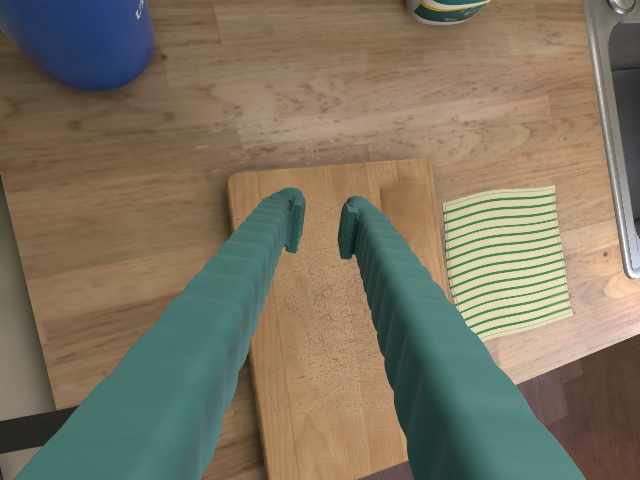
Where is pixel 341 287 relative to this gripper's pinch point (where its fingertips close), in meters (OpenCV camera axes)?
(0.023, 0.068, 0.110)

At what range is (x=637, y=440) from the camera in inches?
75.14

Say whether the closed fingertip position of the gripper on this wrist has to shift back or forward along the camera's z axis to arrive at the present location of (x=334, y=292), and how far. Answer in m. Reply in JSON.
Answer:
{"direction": "forward", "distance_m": 0.107}

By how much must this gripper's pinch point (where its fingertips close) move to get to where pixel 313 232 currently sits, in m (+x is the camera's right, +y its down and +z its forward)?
(-0.009, 0.006, 0.100)

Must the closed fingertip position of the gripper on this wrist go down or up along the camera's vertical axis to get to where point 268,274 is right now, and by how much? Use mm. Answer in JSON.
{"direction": "down", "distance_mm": 32}

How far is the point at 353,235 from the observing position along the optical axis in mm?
271

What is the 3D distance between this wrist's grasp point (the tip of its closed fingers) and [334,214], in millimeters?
110

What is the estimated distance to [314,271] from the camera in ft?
1.32

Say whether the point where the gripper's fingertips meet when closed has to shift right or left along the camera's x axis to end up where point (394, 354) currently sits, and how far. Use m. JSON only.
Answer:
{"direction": "right", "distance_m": 0.025}

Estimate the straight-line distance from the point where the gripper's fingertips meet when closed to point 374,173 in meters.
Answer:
0.15

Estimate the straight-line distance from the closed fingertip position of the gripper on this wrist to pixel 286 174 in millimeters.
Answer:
114

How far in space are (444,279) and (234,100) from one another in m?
0.33

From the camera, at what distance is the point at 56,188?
348 mm

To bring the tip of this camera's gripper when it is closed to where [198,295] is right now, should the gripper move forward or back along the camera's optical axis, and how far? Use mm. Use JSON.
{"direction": "back", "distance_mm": 186}

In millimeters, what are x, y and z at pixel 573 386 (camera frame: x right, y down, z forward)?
(1232, 712, 1775)

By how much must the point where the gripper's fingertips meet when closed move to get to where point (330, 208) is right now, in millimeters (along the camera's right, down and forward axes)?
(10, -21, 107)

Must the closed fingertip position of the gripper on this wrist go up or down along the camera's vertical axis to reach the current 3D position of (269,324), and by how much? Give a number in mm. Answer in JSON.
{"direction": "down", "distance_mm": 104}

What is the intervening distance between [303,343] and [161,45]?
34.7 centimetres

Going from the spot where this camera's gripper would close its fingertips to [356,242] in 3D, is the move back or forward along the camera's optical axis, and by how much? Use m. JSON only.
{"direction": "back", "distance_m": 0.034}

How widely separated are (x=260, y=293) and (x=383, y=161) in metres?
0.32
